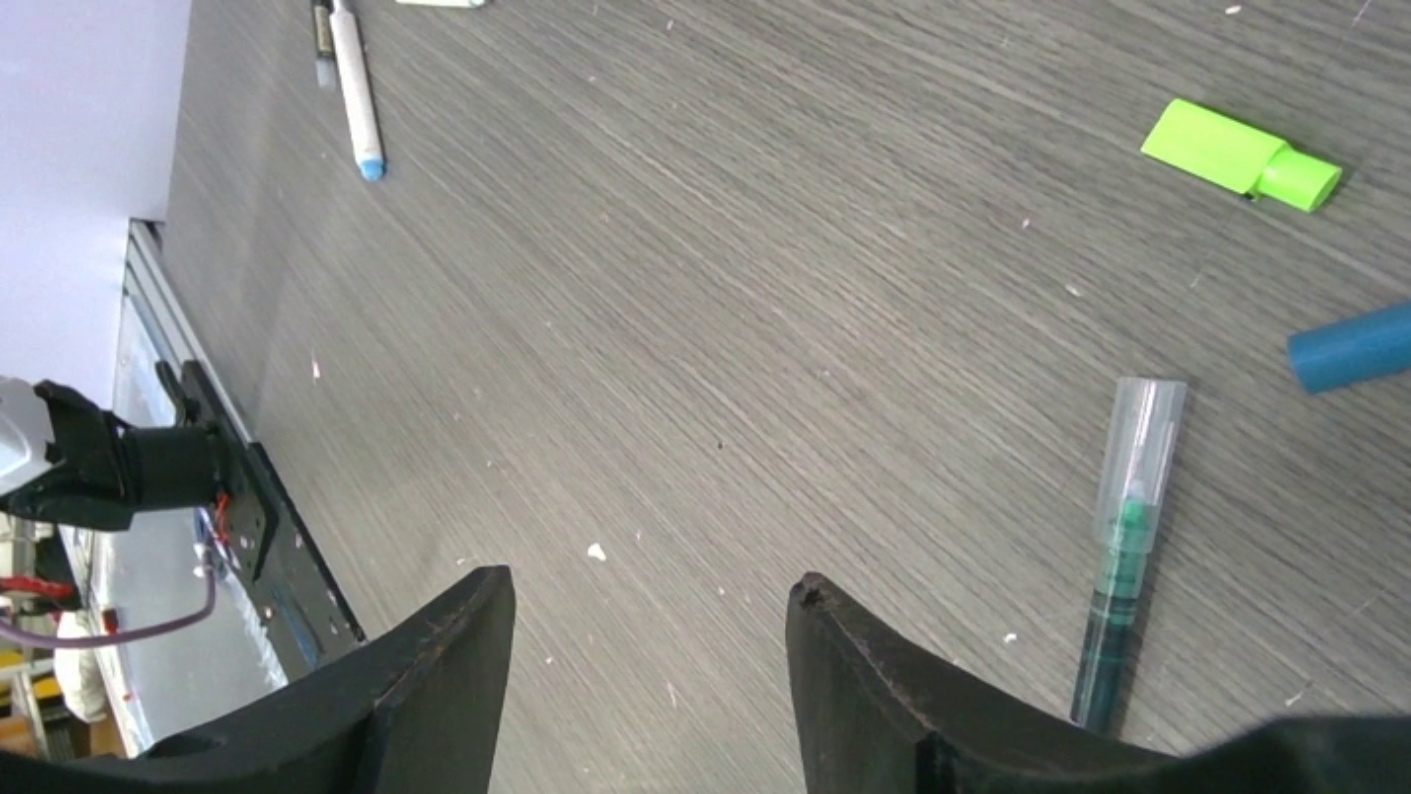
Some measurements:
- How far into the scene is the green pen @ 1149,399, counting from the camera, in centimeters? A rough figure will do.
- roughly 20 centimeters
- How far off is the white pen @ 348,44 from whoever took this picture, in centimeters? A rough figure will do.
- roughly 45 centimeters
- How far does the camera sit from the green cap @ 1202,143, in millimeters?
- roughly 178 millimeters
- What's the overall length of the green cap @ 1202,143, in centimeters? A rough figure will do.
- roughly 4 centimeters
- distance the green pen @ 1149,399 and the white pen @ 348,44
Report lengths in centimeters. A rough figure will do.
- roughly 43 centimeters
